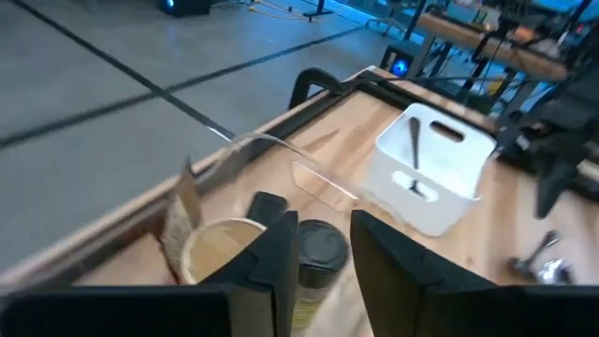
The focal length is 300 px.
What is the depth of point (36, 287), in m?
0.23
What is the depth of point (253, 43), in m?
3.06
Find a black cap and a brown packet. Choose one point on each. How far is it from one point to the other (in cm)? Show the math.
Black cap: at (323, 243), depth ≈ 20.6 cm
Brown packet: at (183, 215), depth ≈ 21.4 cm
Offset in the image plane ≈ 9.9 cm
Depth offset = 21.4 - 20.6 = 0.8 cm
Total distance = √(offset in the image plane² + depth offset²) = √(9.9² + 0.8²) = 9.9 cm
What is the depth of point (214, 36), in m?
2.98
